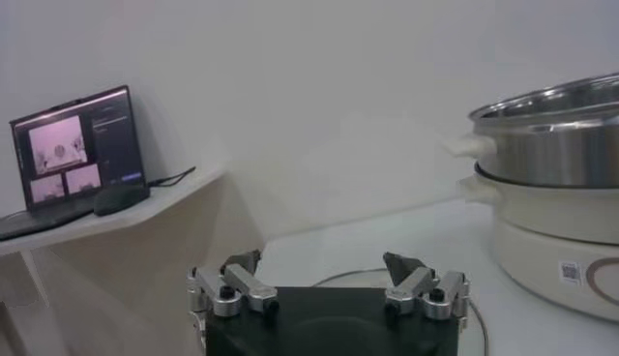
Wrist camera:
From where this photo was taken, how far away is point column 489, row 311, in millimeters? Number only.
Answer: 382
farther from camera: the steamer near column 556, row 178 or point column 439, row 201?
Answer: point column 439, row 201
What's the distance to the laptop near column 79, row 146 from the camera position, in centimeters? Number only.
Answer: 80.2
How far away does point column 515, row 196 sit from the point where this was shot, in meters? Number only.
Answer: 0.359
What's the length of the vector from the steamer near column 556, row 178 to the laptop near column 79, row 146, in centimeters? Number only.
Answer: 97.0
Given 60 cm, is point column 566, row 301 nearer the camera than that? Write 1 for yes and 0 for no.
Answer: 1
